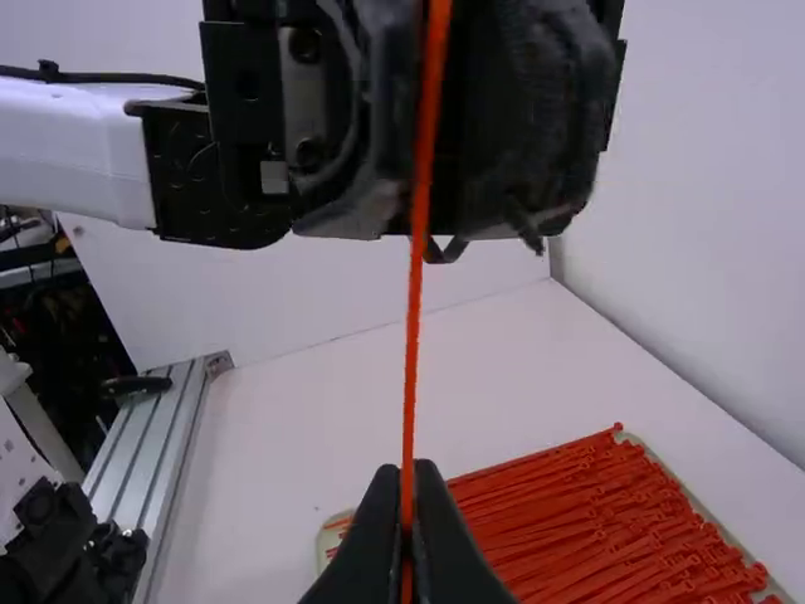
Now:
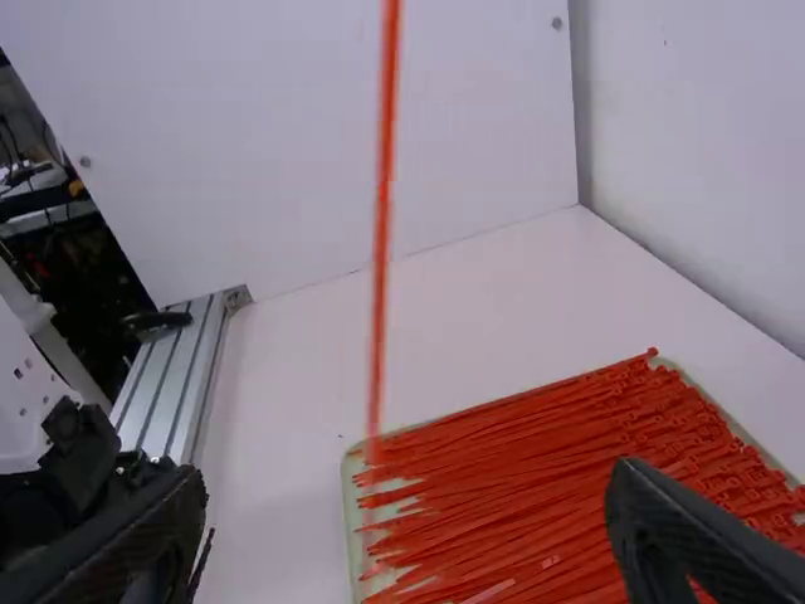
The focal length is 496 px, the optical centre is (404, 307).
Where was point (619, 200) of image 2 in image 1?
[587, 276]
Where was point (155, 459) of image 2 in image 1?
[127, 533]
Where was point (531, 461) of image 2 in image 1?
[503, 536]
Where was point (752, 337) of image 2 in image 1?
[711, 413]
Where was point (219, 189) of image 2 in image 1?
[207, 258]
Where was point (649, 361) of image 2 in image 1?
[615, 436]
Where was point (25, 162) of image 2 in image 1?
[13, 219]
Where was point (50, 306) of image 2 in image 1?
[27, 366]
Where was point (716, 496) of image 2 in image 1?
[678, 573]
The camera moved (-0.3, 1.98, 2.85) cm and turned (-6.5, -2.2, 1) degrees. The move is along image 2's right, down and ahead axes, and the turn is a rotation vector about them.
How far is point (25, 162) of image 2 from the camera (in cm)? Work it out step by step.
Match in image 1: (13, 219)
Lens distortion: small
Without the rotation = (13, 219) rotated by (6.5, 2.2, -1) degrees = (32, 170)
Disparity in y = 170 - 162 = 8 px, too small to triangulate
Estimated depth ≈ 170.5 cm
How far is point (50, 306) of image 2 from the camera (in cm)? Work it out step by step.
Match in image 1: (27, 366)
Lens distortion: small
Without the rotation = (27, 366) rotated by (6.5, 2.2, -1) degrees = (59, 315)
Disparity in x = 59 - 50 = 9 px, too small to triangulate
Estimated depth ≈ 101.4 cm
